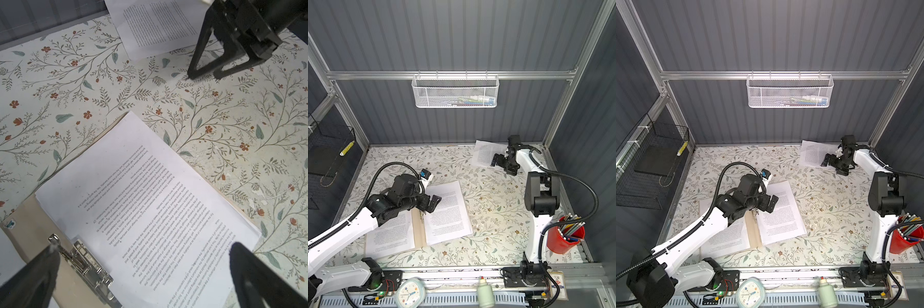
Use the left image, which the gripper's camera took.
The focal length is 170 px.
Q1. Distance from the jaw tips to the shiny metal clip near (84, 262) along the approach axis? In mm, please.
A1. 91

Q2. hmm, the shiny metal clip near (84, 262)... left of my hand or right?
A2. left

